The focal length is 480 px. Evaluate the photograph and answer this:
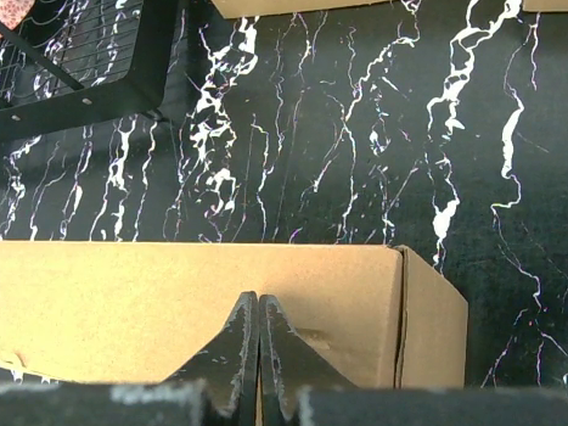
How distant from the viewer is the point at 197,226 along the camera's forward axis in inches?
16.42

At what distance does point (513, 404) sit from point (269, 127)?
15.44 inches

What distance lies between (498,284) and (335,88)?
0.198 meters

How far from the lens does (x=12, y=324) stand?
21.2 centimetres

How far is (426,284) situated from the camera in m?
0.180

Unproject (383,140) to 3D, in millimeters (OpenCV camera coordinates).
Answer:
(74, -54, 364)

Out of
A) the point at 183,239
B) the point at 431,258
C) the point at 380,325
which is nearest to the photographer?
the point at 380,325

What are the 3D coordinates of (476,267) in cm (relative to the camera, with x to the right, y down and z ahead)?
(12.4, 3.5, 31.0)

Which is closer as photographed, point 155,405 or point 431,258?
point 155,405

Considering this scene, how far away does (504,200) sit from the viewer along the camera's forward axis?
315 millimetres

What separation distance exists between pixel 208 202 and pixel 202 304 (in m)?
0.255

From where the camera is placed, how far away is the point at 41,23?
62.2 centimetres

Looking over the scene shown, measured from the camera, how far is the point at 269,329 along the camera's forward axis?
0.360 feet

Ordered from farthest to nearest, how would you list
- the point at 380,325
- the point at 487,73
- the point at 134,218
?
the point at 134,218
the point at 487,73
the point at 380,325

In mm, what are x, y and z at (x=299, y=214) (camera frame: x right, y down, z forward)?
(12, 2, 377)

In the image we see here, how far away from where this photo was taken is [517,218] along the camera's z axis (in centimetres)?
30.8

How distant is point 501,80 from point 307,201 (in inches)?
6.30

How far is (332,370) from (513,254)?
258 mm

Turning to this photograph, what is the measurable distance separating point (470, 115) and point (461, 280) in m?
0.117

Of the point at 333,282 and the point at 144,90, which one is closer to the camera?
the point at 333,282

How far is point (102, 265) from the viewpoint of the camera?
212 mm

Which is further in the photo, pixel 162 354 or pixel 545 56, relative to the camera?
pixel 545 56

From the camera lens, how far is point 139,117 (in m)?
0.490
